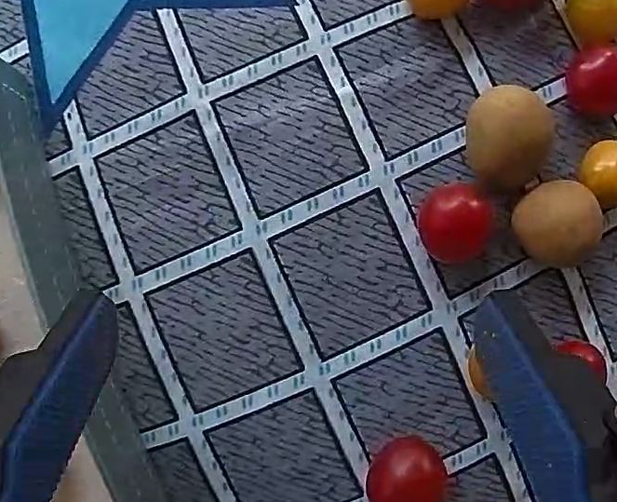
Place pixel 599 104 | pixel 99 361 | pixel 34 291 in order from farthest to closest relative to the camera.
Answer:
pixel 599 104, pixel 34 291, pixel 99 361

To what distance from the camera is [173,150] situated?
0.518ft

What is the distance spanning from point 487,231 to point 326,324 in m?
0.05

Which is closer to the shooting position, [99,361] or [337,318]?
[99,361]

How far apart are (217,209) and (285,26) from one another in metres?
0.06

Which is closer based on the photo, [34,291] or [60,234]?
[34,291]

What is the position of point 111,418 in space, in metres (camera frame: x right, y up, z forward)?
(-0.050, -0.045, 0.138)

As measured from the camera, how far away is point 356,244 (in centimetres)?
15.7

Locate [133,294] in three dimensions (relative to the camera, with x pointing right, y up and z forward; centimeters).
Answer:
(-4.9, -1.3, 15.7)

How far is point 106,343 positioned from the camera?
0.10 m

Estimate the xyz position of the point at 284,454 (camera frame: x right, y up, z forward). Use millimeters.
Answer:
(-6, -58, 156)

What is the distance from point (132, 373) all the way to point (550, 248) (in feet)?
0.39

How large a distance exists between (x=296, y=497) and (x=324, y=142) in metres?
0.10

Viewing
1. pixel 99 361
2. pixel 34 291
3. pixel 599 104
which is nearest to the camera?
pixel 99 361

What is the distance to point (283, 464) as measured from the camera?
6.15 inches

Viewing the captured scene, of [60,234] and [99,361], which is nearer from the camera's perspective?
[99,361]

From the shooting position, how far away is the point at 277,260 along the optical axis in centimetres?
15.7

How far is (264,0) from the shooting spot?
6.23 inches

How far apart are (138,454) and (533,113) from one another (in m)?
0.14

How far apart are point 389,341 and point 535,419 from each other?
0.237 feet

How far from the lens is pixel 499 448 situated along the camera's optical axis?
155mm

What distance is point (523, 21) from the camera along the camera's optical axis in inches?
6.15

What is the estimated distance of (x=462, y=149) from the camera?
0.16 metres
